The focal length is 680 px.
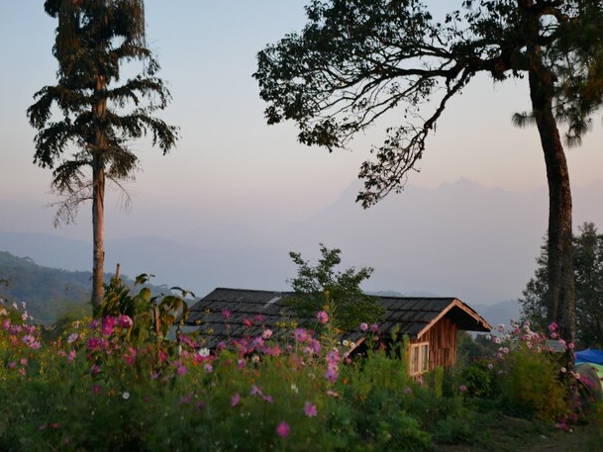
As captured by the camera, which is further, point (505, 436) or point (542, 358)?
point (542, 358)

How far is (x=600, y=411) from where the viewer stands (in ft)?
19.3

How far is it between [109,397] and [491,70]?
9496 mm

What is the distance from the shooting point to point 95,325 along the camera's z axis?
671 centimetres

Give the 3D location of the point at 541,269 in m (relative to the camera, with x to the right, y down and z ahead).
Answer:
(13.54, 2.46, 38.21)

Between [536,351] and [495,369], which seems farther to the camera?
[495,369]

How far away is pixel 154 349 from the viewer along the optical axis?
6161mm

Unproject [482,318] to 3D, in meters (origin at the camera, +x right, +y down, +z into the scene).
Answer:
(6.20, 3.18, 23.13)

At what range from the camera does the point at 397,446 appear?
6598 millimetres

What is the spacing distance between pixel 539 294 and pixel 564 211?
27.8 metres

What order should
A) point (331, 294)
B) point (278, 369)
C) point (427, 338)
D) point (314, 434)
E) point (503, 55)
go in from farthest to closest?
1. point (427, 338)
2. point (331, 294)
3. point (503, 55)
4. point (278, 369)
5. point (314, 434)

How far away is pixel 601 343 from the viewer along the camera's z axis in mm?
35060

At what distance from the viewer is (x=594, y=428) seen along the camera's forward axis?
5.37 meters

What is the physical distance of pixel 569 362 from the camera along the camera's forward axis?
1110 centimetres

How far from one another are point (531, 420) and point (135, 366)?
574cm

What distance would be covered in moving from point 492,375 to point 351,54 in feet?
23.8

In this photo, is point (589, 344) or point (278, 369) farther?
point (589, 344)

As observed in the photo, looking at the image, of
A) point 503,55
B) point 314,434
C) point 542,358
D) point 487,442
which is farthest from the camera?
point 503,55

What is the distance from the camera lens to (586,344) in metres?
35.7

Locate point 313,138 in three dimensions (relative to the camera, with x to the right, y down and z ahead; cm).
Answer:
(24, -175, 1356)

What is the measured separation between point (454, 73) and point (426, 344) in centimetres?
1111

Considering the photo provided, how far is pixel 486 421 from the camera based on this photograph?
28.2 ft

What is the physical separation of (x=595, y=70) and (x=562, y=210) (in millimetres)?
2598
